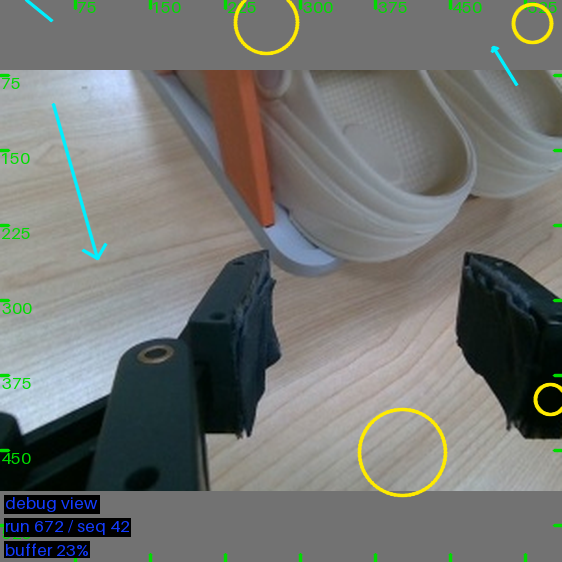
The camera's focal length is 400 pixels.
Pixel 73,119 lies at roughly twenty-two centimetres from the camera.
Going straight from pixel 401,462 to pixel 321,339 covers seven centimetres.
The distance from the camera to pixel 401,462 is eighteen centimetres.
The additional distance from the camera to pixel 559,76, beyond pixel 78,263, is nineteen centimetres.
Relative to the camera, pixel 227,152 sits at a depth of twenty centimetres.
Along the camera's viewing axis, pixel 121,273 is nineteen centimetres out.
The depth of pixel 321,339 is nineteen centimetres.
